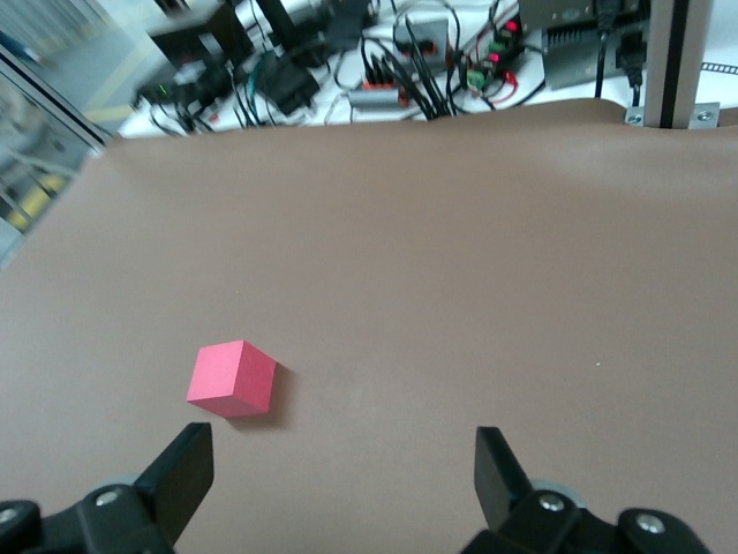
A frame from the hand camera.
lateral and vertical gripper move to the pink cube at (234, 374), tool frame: 12.4 cm left, 5.1 cm down
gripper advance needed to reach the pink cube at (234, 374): 26.5 cm
